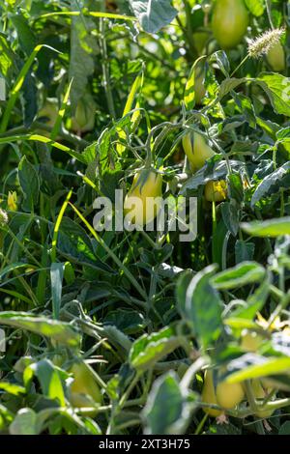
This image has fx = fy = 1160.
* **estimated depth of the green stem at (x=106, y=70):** 148cm
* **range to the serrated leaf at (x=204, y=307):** 89cm
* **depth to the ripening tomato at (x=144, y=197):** 115cm
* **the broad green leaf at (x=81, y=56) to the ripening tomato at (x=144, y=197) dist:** 34cm
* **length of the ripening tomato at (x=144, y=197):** 6cm
